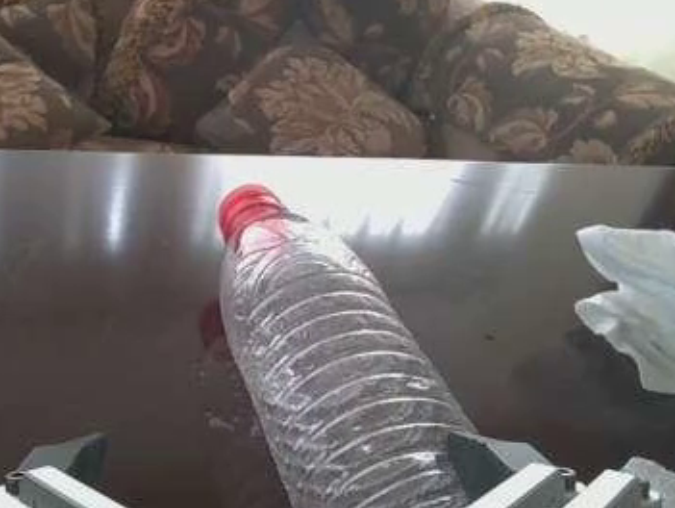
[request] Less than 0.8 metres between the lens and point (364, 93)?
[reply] no
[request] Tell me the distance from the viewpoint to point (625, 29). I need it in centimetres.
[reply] about 240.4 centimetres
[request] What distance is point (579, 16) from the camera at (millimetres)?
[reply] about 2267 millimetres
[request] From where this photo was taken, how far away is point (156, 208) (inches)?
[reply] about 16.9 inches
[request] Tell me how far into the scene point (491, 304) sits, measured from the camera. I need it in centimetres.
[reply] about 43.1 centimetres
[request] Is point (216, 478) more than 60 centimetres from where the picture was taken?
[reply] no
